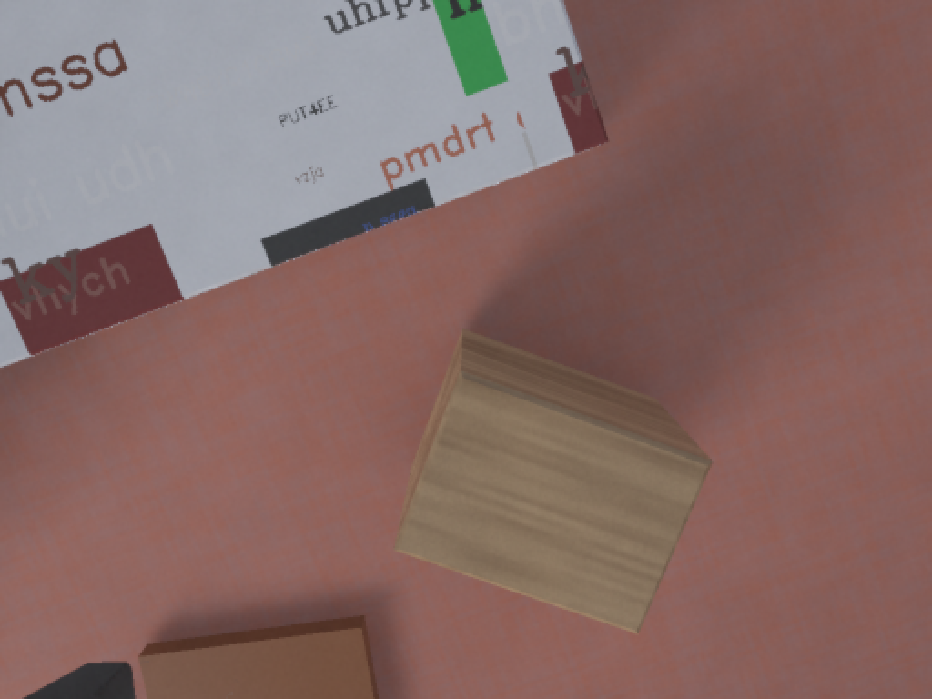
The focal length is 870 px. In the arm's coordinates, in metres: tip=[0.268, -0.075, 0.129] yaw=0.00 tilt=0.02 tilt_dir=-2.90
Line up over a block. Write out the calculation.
Block: at (550, 483)
Going straight down, the gripper lands at: (530, 433)
Gap right in the picture ≈ 0.004 m
Gap up in the picture ≈ -0.012 m
Picture right, in the arm's axes = (cos(yaw), sin(yaw)) = (cos(0.00), sin(0.00)) = (1.000, 0.000)
Picture up, in the arm's axes = (-sin(yaw), cos(yaw)) = (0.000, 1.000)
Move = gap right × picture right + gap up × picture up = 0.004 × (1.000, 0.000) + (-0.012) × (0.000, 1.000) = (0.004, -0.012) m
New position = tip + move = (0.268, -0.075) + (0.004, -0.012) = (0.272, -0.087) m
Distance to move = √(0.004² + (-0.012)²) = 0.013 m
Lined up before moving (within 0.02 m)? 0.013 < 0.02, so yes
